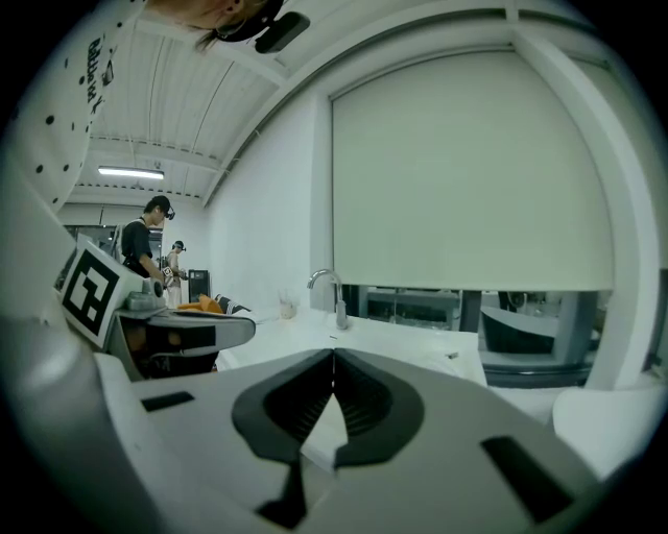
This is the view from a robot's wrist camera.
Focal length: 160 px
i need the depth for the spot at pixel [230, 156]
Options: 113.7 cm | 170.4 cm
170.4 cm
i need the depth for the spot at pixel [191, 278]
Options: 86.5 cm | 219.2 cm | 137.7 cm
219.2 cm
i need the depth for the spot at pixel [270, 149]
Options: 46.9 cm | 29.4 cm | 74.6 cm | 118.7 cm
118.7 cm
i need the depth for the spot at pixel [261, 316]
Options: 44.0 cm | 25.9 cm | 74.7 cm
74.7 cm
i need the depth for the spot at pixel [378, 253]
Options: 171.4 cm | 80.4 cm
80.4 cm
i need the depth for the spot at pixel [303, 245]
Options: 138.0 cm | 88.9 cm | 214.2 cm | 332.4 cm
88.9 cm
